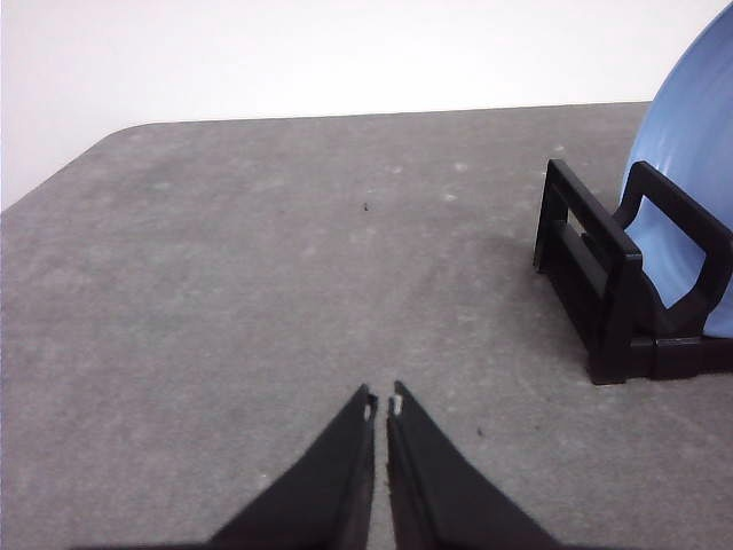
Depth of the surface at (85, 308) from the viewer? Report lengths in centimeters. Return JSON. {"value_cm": 35.8}
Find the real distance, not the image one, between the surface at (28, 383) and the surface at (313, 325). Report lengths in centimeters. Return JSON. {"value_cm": 16.5}
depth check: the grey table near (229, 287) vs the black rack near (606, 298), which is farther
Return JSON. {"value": "grey table"}
